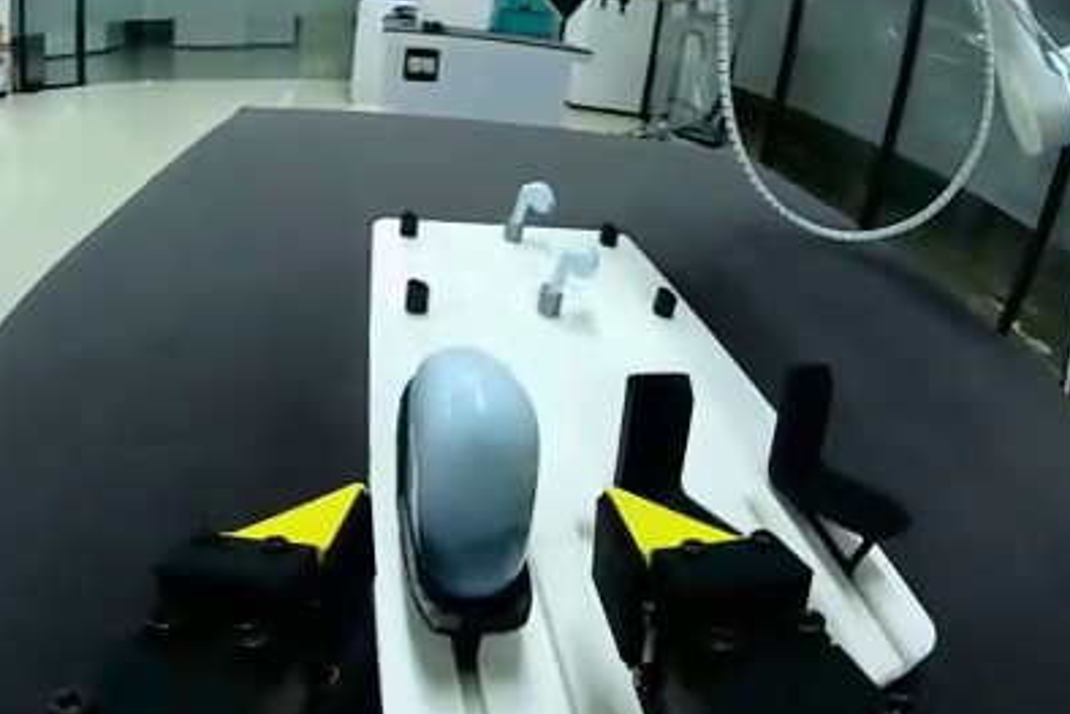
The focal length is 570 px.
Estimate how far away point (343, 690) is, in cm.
10.1
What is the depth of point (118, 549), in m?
0.12
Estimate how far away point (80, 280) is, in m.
0.25
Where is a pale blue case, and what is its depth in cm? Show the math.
Position in the image: (465, 479)
Opposite edges: (405, 471), (536, 476)
Apparent span = √((536 - 405)² + (476 - 471)²) = 131 px
Physical span ≈ 2.4 cm
Distance from the camera = focal length · physical span / apparent span = 570 · 2.4 / 131 = 10.4 cm
